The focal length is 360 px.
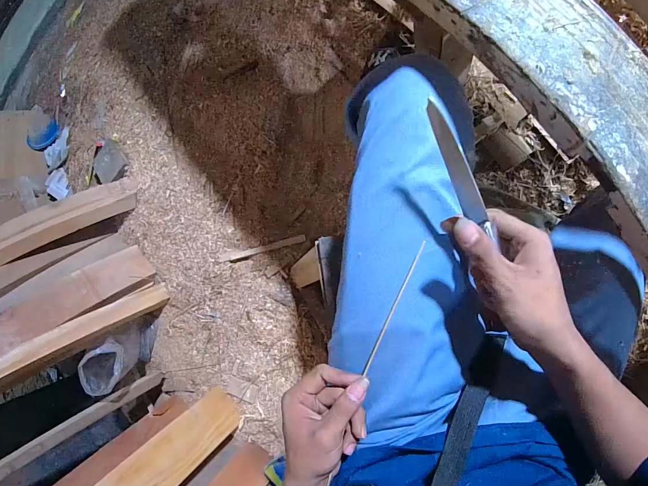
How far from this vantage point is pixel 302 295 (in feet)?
2.75

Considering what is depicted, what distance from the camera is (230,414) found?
35.23 inches

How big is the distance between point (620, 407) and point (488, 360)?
154 millimetres

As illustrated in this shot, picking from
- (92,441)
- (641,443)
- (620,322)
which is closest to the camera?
(641,443)

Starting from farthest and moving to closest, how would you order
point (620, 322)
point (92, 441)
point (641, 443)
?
point (92, 441) → point (620, 322) → point (641, 443)

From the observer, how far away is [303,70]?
2.996ft

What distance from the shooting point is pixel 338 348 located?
1.137 feet

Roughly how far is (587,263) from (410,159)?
0.935 feet

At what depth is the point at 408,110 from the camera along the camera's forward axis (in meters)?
0.31

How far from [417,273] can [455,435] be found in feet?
0.52

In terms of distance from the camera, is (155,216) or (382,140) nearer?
(382,140)

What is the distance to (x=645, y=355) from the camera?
1.858 feet

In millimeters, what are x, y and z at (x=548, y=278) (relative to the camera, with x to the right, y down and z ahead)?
(172, 25, 236)

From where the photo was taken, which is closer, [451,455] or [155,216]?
[451,455]

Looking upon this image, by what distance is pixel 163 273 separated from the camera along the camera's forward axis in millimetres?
1001

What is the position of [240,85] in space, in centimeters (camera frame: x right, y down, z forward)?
(-26.3, -46.6, 97.2)

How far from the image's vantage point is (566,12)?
0.704 ft

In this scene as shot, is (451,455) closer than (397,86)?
Yes

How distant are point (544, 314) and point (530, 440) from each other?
0.491ft

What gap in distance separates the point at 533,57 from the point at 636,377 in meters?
0.68

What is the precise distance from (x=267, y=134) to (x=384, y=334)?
75.8 centimetres

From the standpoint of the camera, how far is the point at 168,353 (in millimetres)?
991

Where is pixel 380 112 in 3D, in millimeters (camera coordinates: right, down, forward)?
(51, -130, 335)
